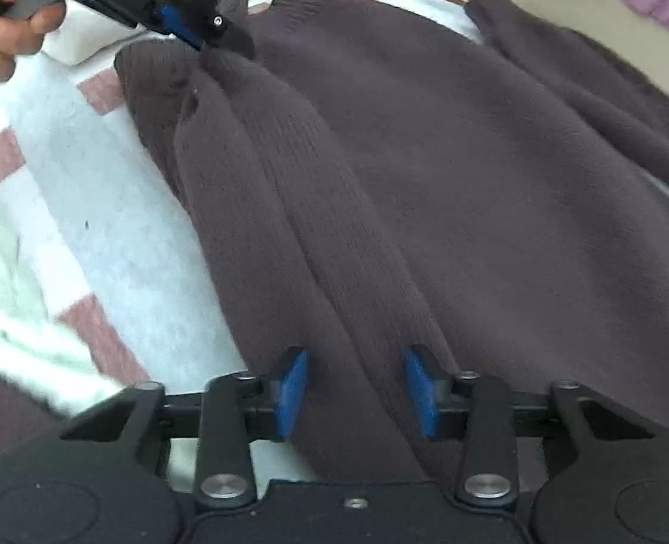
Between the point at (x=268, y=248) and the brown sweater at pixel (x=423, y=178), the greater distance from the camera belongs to the brown sweater at pixel (x=423, y=178).
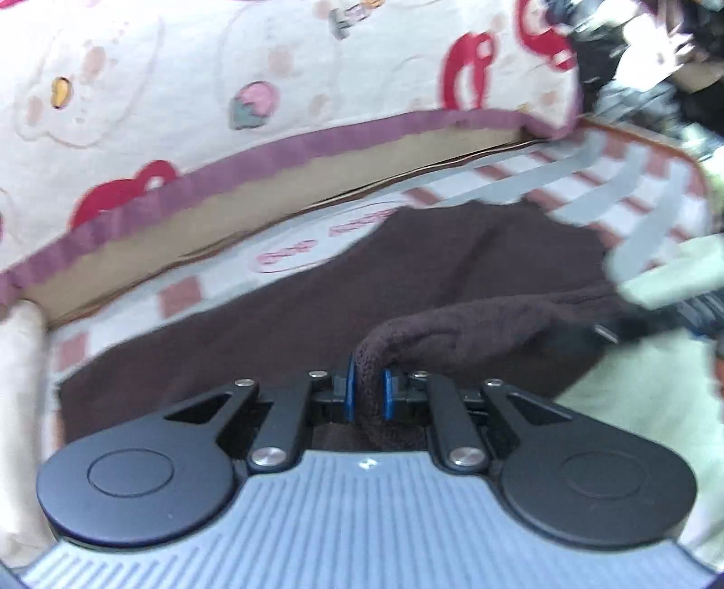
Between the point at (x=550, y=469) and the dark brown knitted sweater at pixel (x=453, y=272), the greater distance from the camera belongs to the dark brown knitted sweater at pixel (x=453, y=272).
